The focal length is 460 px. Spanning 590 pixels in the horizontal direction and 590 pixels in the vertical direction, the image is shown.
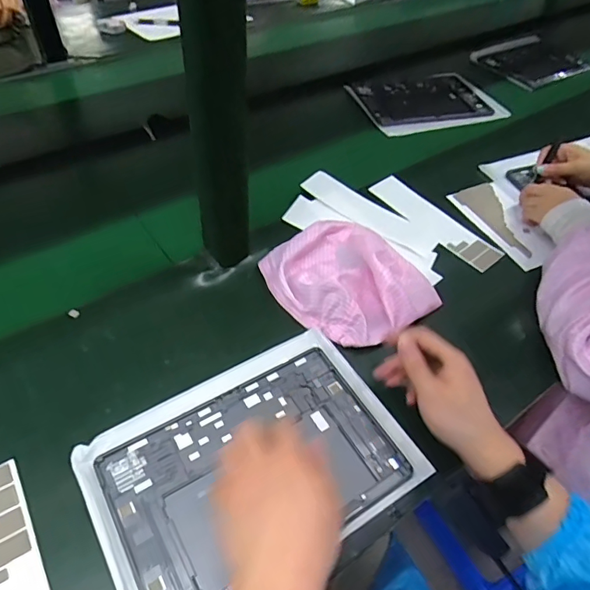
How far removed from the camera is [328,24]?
1.428 meters

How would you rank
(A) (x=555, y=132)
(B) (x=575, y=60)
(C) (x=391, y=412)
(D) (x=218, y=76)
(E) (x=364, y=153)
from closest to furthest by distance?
(D) (x=218, y=76) < (C) (x=391, y=412) < (A) (x=555, y=132) < (E) (x=364, y=153) < (B) (x=575, y=60)

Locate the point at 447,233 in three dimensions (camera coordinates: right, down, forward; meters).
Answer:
(0.228, -0.092, 0.690)

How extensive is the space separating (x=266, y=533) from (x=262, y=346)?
0.831 feet

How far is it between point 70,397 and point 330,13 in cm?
138.4

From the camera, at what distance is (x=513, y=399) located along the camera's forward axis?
1.937 ft

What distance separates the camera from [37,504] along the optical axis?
40.6 centimetres

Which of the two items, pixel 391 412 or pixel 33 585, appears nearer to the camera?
pixel 33 585

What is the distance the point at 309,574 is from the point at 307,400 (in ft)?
0.678

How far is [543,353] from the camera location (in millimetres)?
576

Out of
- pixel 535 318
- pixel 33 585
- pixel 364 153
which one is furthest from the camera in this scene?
pixel 364 153

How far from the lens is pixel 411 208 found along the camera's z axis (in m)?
0.717

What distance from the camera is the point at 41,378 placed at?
47.2 centimetres

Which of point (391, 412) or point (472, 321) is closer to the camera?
point (391, 412)

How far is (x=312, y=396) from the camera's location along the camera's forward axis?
49.2 cm

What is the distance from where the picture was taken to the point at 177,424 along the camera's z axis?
462 millimetres

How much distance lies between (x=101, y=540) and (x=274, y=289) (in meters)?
0.310

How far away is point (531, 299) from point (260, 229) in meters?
0.377

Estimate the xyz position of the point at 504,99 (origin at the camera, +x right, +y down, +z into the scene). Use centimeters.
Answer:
(46.0, -42.9, 101.1)

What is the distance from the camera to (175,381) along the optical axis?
19.60 inches

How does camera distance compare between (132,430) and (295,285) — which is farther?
(295,285)

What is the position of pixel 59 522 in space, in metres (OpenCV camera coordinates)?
(-0.203, 0.195, 0.396)

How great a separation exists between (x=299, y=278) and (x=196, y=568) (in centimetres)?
32.6
